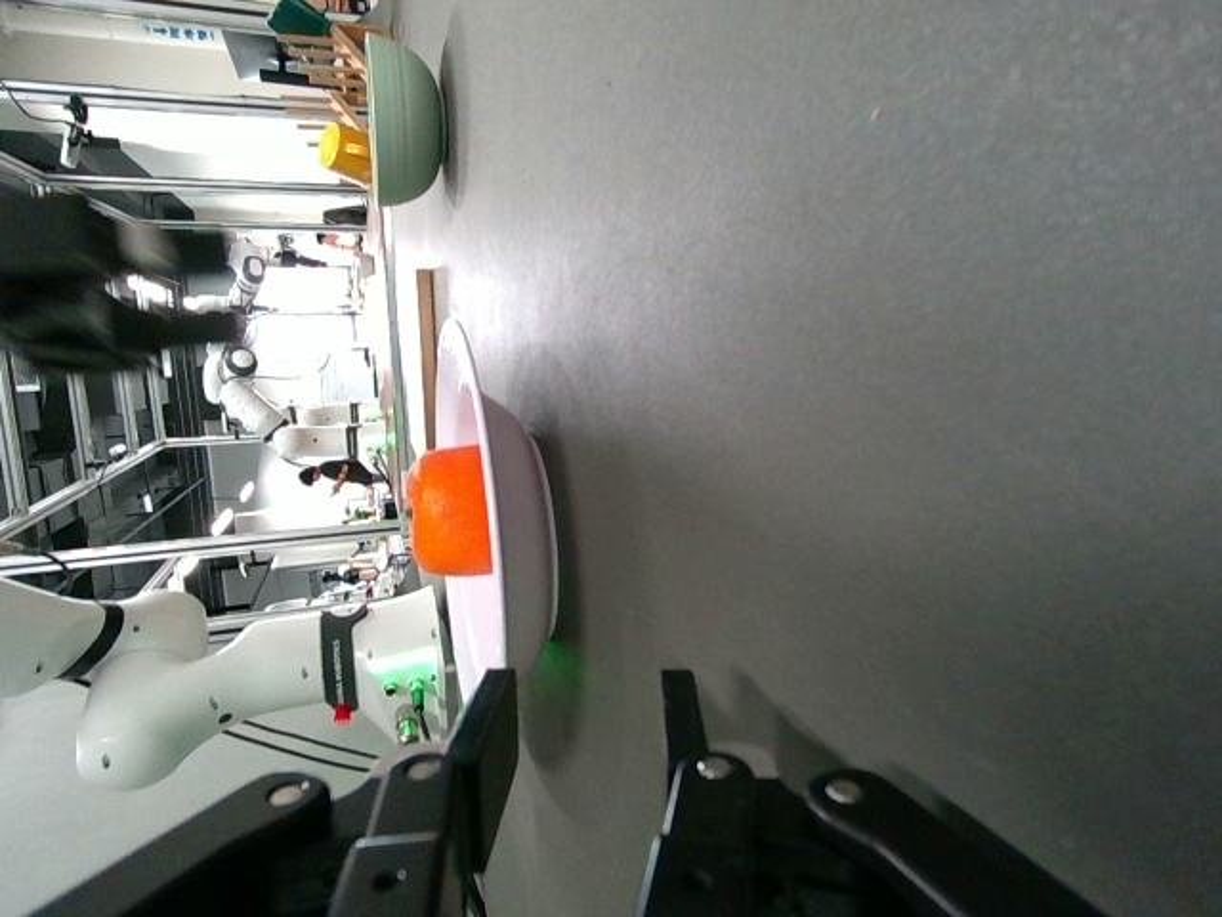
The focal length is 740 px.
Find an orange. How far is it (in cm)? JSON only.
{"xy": [453, 512], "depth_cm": 33.0}
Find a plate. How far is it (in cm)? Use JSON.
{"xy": [510, 501], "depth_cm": 29.0}
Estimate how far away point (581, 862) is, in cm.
32.8
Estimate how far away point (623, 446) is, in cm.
23.3
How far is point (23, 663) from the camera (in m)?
0.701
